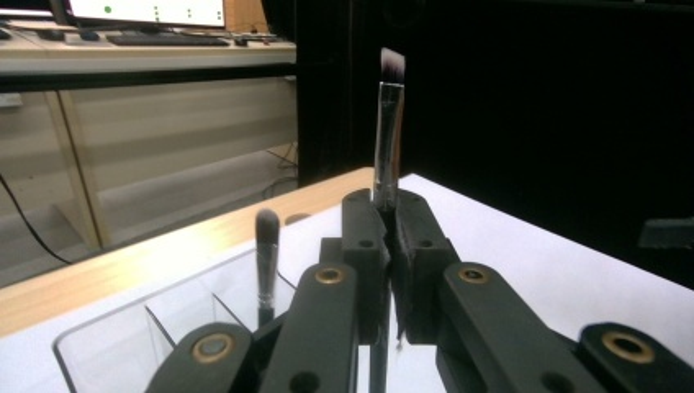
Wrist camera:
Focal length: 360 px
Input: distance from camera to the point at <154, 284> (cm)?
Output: 35.1 centimeters.
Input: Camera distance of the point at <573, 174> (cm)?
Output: 93.1 centimeters.
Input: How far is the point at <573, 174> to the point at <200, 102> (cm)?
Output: 134.9 centimeters.
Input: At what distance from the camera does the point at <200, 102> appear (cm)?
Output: 145.3 centimeters.
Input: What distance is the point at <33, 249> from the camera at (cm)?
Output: 128.9 centimeters.
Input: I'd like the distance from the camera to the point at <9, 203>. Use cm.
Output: 108.2 centimeters.
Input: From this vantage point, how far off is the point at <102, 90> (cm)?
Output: 118.2 centimeters.
